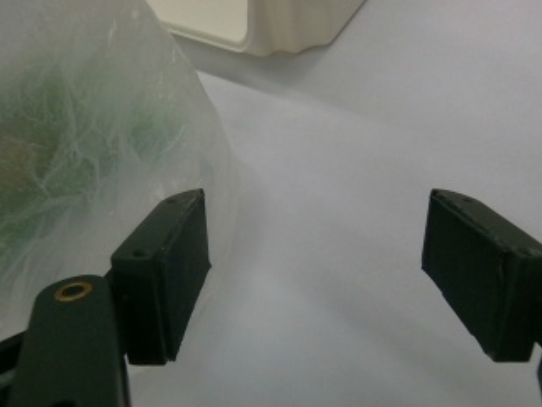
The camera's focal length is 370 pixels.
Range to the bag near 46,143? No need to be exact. It's about 9 cm away.
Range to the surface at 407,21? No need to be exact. It's about 24 cm away.
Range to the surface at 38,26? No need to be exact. It's about 9 cm away.
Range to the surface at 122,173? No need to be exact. It's about 12 cm away.
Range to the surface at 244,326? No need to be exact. It's about 16 cm away.
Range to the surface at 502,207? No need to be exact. It's about 16 cm away.
